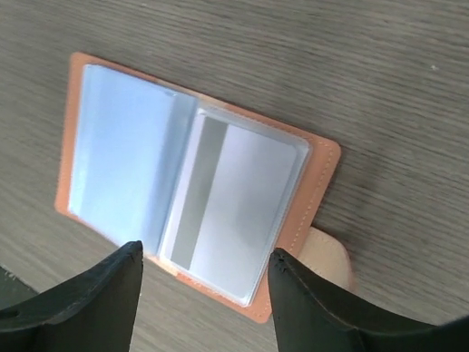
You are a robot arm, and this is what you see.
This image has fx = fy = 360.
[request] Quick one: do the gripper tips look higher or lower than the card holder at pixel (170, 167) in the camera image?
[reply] lower
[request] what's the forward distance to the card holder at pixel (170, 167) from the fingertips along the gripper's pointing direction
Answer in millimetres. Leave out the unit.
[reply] 59
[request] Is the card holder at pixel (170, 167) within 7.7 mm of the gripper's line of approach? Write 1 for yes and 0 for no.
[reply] 0
